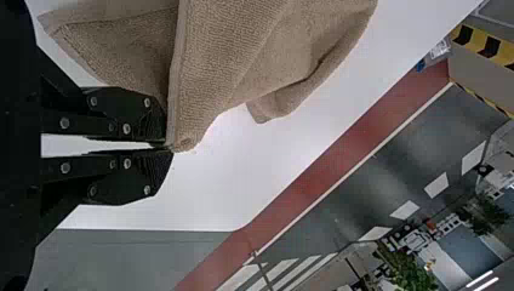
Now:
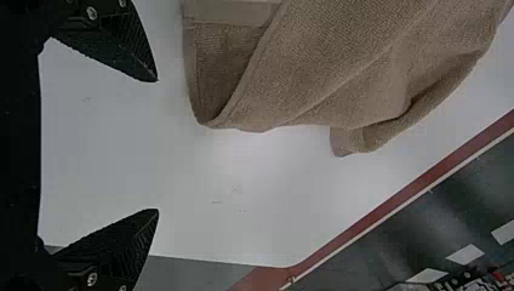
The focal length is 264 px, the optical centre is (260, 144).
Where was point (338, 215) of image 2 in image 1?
[277, 169]
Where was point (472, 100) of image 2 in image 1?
[388, 41]
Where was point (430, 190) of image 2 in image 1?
[374, 155]
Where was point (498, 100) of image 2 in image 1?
[411, 42]
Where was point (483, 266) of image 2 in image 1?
[419, 218]
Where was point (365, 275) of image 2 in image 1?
[322, 241]
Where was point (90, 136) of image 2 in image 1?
out of view
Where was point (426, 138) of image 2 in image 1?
[351, 83]
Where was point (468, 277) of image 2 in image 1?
[408, 229]
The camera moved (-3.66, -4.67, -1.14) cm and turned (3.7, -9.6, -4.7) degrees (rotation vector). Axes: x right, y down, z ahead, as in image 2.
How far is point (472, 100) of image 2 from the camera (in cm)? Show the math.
In image 1: (388, 41)
Lens distortion: small
Without the rotation = (388, 41) rotated by (-3.7, 9.6, 4.7) degrees = (453, 64)
Shift in y = 64 - 100 = -36 px
Pixels from centre = 64 - 144 = -80 px
Depth = (focal length × move down - pixels from centre × move ahead) / shift = (264 × (-4.67) - (-80) × (-1.14)) / (-36) = (-1232.88 - 91.2) / (-36) = -1324.08 / (-36) = 36.8 cm
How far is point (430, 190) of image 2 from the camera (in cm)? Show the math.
In image 1: (374, 155)
Lens distortion: small
Without the rotation = (374, 155) rotated by (-3.7, 9.6, 4.7) degrees = (430, 186)
Shift in y = 186 - 190 = -4 px, too small to triangulate
Estimated depth ≈ 272.9 cm
